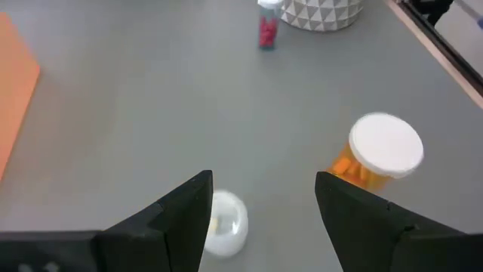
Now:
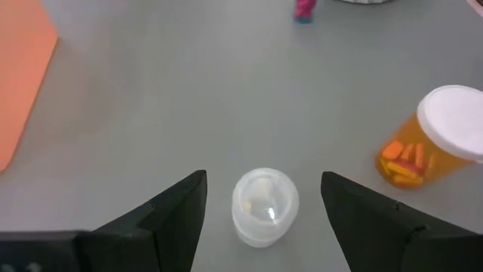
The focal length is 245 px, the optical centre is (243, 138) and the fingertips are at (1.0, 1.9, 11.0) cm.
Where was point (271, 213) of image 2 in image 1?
[233, 225]
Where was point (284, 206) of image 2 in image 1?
[237, 220]
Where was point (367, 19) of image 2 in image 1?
[324, 46]
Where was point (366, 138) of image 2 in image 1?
[321, 154]
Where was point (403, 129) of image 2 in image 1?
[345, 149]
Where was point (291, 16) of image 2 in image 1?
[257, 44]
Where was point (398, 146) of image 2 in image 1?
[346, 162]
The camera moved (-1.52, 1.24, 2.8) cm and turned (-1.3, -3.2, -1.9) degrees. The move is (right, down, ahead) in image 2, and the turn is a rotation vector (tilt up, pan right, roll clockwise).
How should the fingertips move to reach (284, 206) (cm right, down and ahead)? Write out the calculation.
In image 1: (237, 220)
Lens distortion: small
Corrected for the turn = (237, 220) rotated by (1.3, 3.2, 1.9) degrees = (248, 214)
Disparity in x = 248 - 284 = -36 px
Pixels from centre = 248 - 243 = 5 px
Depth = (focal length * move right - pixels from centre * move ahead) / disparity = (245 * (-1.52) - 5 * 2.8) / (-36) = (-372.4 - 14) / (-36) = -386.4 / (-36) = 10.7 cm
Right of the camera = (x - centre x) * depth / focal length = (284 - 243) * 10.7 / 245 = 1.8 cm
Down from the camera = (y - centre y) * depth / focal length = (206 - 138) * 10.7 / 245 = 3.0 cm
From the fingertips = (right, down, depth) - fingertips = (1.8, 3.0, 10.7) - (1.0, 1.9, 11.0) = (0.8, 1.1, -0.3) cm
Between the fingers? yes
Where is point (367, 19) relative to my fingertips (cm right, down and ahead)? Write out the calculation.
In image 1: (324, 46)
Lens distortion: small
Corrected for the turn = (324, 46) rotated by (1.3, 3.2, 1.9) degrees = (343, 41)
Disparity in x = 343 - 367 = -24 px
Pixels from centre = 343 - 243 = 100 px
Depth = (focal length * move right - pixels from centre * move ahead) / disparity = (245 * (-1.52) - 100 * 2.8) / (-24) = (-372.4 - 280) / (-24) = -652.4 / (-24) = 27.2 cm
Right of the camera ≈ 13.9 cm
Down from the camera ≈ -13.4 cm
From the fingertips = (right, down, depth) - fingertips = (13.9, -13.4, 27.2) - (1.0, 1.9, 11.0) = (12.9, -15.3, 16.2) cm
Between the fingers? no
